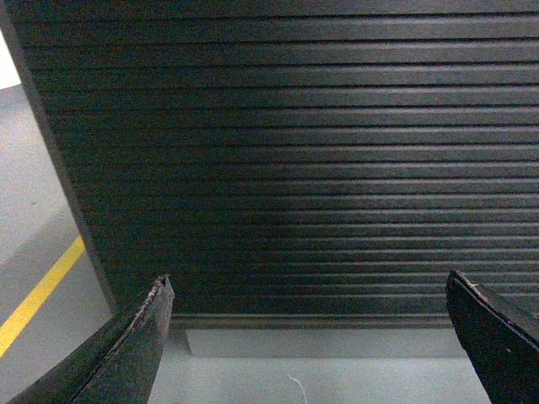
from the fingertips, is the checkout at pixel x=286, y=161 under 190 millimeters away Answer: No.
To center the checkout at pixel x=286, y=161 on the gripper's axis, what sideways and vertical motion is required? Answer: 4 millimeters to the right, 91 millimeters down.
